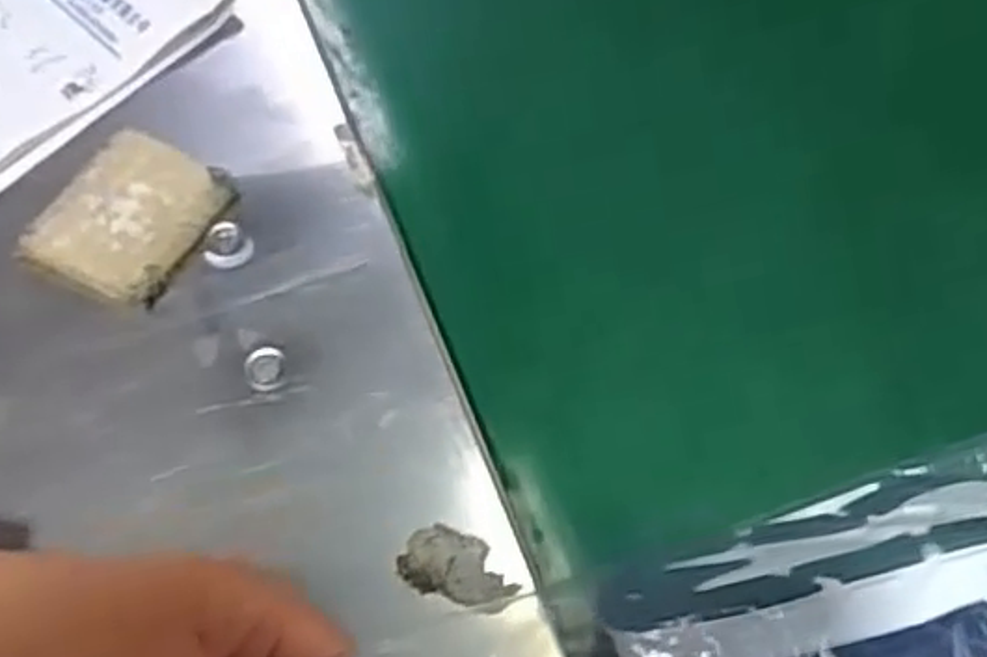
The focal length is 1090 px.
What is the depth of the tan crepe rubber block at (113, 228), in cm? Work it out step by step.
Edge pixels: (184, 151), (69, 288)
Actual size ≈ 7.0 cm
Size in the image = √((184 - 69)² + (288 - 151)²) = 179 px
Distance = focal length · actual size / size in the image = 1090 · 7.0 / 179 = 42.6 cm
